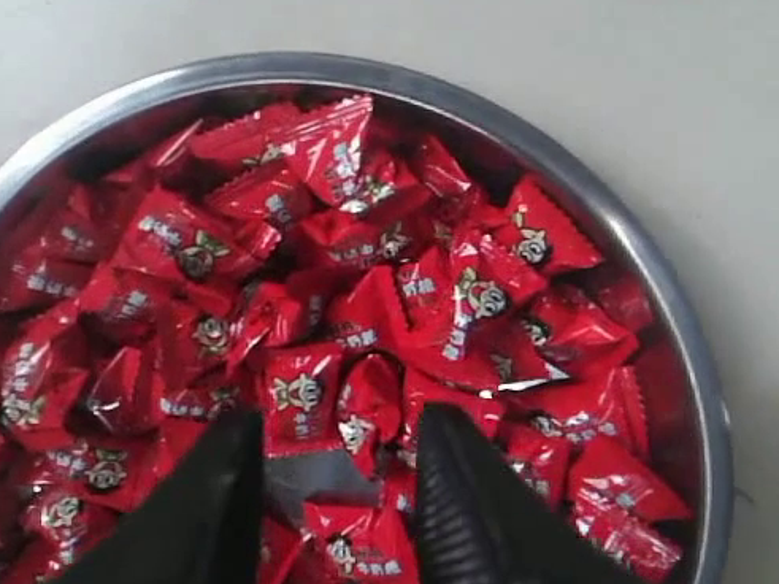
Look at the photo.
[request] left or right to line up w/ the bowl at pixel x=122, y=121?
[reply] Left!
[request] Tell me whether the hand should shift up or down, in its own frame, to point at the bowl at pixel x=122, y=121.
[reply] It's up.
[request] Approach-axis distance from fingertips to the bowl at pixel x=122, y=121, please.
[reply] Roughly 11.1 centimetres ahead of the tips.
